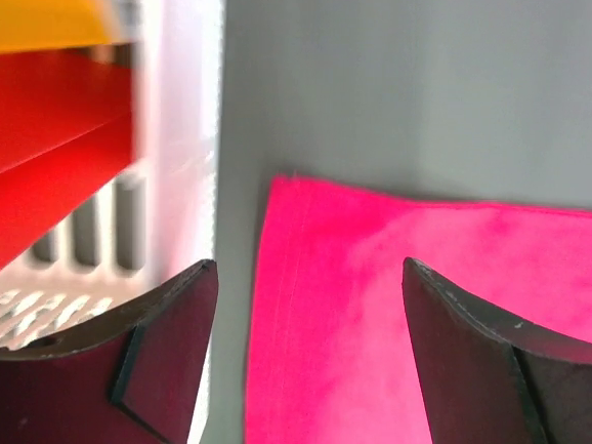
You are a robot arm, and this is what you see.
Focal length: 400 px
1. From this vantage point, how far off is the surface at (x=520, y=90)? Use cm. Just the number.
20.2
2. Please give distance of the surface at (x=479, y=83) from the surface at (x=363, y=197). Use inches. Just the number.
3.3
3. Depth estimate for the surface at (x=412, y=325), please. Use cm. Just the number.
13.2
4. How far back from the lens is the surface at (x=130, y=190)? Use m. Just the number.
0.217
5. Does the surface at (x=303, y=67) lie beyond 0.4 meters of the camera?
nope
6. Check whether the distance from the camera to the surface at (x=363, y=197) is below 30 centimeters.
yep
